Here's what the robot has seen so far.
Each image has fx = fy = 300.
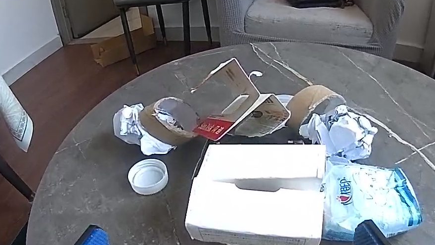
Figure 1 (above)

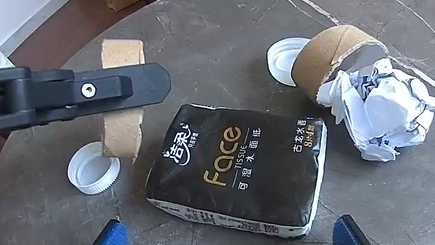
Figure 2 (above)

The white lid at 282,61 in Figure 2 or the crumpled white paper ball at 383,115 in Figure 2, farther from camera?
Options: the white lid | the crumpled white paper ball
the white lid
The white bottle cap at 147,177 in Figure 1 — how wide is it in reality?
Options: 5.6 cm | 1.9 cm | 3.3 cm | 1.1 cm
3.3 cm
